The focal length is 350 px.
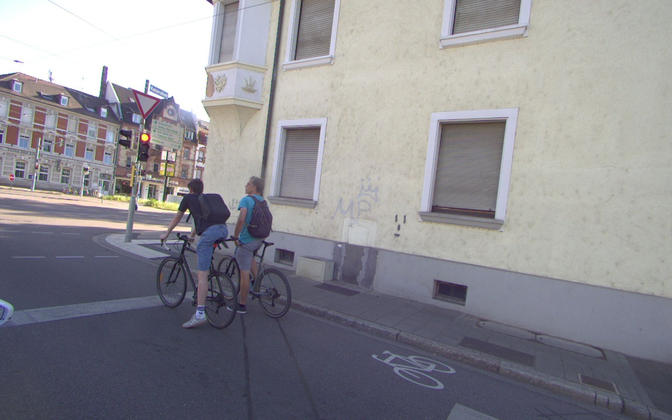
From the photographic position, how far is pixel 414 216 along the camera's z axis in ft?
22.7

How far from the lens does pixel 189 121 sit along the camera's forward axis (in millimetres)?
67846

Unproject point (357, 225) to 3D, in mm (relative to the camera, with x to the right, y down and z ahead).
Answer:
(441, 127, 7583)

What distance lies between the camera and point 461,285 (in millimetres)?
6310

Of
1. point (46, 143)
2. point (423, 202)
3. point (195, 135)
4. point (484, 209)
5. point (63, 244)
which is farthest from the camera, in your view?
point (195, 135)

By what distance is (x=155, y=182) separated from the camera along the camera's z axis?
5818cm

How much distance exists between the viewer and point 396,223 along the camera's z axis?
7115mm

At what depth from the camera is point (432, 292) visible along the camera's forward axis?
655 centimetres

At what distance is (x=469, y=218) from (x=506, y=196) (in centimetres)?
72

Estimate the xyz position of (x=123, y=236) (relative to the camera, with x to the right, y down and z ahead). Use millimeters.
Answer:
(-6958, 540, 11212)

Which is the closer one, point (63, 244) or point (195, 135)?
point (63, 244)

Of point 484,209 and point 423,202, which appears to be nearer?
point 484,209

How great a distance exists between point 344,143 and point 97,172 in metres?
58.0

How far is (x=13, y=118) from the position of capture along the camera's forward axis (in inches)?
1726

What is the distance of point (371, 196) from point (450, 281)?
231cm

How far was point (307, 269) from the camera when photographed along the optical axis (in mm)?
7608

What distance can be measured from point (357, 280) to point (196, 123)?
227 ft

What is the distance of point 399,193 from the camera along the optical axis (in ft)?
23.3

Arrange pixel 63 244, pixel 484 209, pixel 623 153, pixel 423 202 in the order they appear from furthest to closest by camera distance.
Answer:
pixel 63 244 → pixel 423 202 → pixel 484 209 → pixel 623 153

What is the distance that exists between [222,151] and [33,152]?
51611mm

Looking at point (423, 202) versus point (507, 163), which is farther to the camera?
point (423, 202)

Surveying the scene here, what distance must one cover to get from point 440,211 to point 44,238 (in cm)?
1005

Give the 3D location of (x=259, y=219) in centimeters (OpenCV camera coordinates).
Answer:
(-111, 1, 493)
